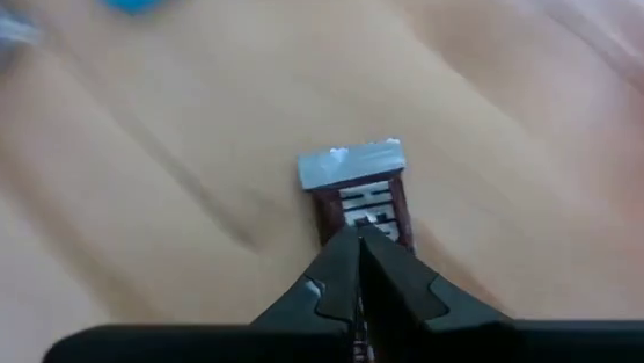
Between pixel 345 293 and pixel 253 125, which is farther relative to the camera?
pixel 253 125

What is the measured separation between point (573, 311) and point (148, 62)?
155 mm

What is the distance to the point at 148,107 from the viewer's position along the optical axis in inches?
4.87

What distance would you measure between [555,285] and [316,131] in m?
0.087

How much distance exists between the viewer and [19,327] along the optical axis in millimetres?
118

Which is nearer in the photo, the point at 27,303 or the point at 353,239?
the point at 353,239

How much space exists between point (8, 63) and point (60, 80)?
0.019 metres

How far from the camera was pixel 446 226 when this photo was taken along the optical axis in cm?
11.6

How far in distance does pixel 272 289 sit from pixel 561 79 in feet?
0.371

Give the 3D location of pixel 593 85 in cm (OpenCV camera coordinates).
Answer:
(8.7, -3.1, 11.8)

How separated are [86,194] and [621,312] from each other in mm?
170

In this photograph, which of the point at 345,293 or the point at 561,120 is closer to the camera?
the point at 345,293

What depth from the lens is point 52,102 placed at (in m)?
0.125

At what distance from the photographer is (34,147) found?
12.4 centimetres

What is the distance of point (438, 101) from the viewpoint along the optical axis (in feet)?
0.394

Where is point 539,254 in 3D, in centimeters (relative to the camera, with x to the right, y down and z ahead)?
(6.7, 2.2, 11.4)

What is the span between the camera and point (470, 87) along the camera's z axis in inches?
4.73

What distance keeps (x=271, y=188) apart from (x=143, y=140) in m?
0.045

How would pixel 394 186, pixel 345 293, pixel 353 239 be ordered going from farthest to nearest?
pixel 394 186, pixel 353 239, pixel 345 293

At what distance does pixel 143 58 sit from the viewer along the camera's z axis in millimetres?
126

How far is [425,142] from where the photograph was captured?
119 mm

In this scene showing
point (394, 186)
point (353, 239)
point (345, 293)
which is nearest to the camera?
point (345, 293)

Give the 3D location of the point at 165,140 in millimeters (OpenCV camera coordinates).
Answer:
(-51, -13, 122)
